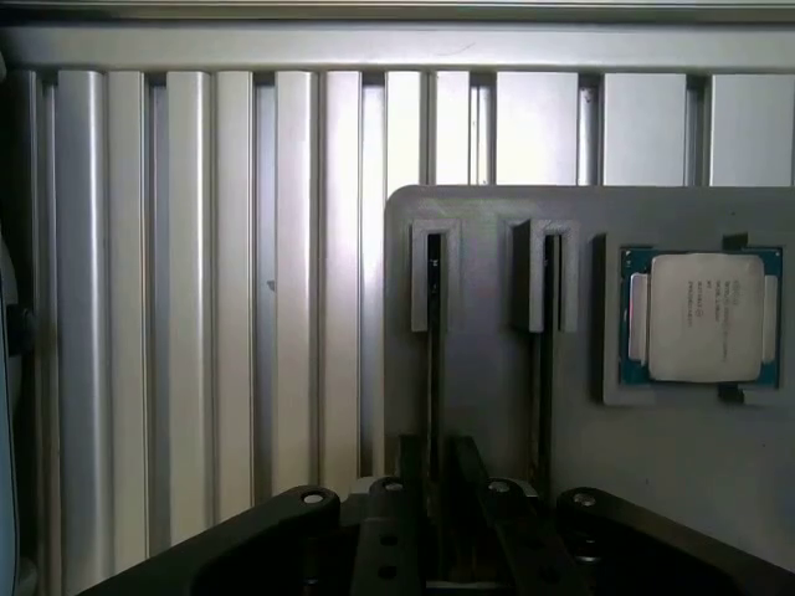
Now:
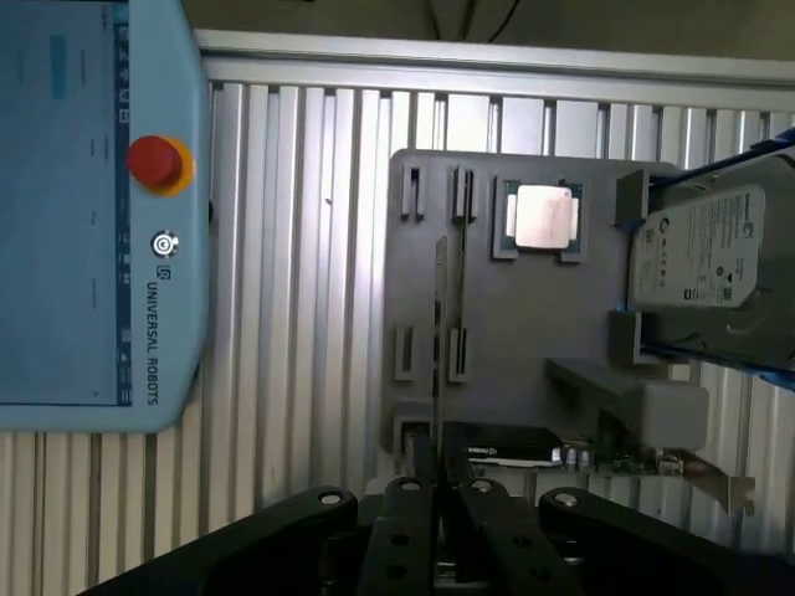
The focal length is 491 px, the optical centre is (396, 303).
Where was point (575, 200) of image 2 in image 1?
[771, 280]
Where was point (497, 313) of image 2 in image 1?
hidden
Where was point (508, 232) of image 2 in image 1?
[633, 352]
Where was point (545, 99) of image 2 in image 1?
[686, 75]
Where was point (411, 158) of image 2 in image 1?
[428, 206]
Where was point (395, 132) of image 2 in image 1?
[393, 151]
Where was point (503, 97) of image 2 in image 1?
[603, 74]
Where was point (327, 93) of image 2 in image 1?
[259, 81]
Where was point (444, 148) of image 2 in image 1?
[489, 178]
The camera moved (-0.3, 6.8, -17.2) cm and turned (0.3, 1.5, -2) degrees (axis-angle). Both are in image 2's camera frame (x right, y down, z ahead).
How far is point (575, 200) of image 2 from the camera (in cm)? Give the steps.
Same point in image 1: (771, 280)
Lens distortion: small
With the camera's turn undone = (771, 280) rotated by (-0.3, -1.5, 2) degrees = (751, 296)
Shift in x = 751 - 575 = 176 px
Pixels from centre = 751 - 396 = 355 px
Depth = (focal length * move right - pixels from centre * move ahead) / shift = (491 * (-0.3) - 355 * (-17.2)) / 176 = (-147.3 - (-6106)) / 176 = 5958.7 / 176 = 33.9 cm
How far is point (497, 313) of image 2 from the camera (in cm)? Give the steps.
Same point in image 1: hidden, so can't triangulate
Depth by eye ≈ 34.7 cm
